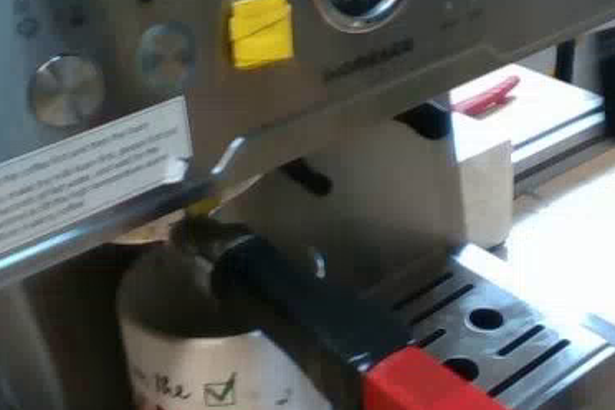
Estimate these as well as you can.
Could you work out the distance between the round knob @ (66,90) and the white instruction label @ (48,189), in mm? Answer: 27 mm.
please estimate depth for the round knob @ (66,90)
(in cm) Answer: 25.2 cm.
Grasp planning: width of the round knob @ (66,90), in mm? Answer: 19 mm.
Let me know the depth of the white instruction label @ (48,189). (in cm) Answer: 25.9 cm.
